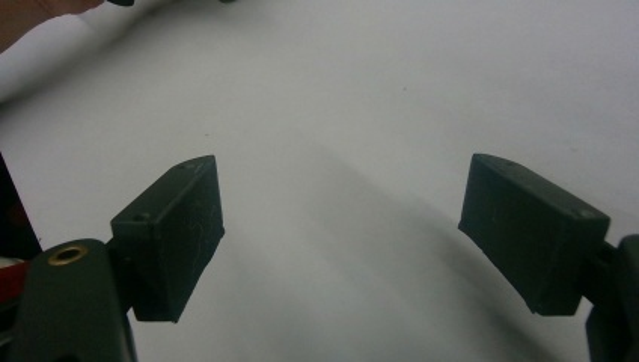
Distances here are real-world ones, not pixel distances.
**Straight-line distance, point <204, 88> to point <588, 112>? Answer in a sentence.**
The distance separating point <204, 88> and point <588, 112> is roughly 0.195 m.

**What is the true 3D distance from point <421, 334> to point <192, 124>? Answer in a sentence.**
In the real scene, point <421, 334> and point <192, 124> are separated by 0.162 m, point to point.

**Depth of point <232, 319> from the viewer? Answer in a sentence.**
Along the camera's viewing axis, point <232, 319> is 0.131 m out.

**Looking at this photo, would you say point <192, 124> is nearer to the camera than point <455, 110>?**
no

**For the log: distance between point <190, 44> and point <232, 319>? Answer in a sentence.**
The vector from point <190, 44> to point <232, 319> has a length of 0.194 m.

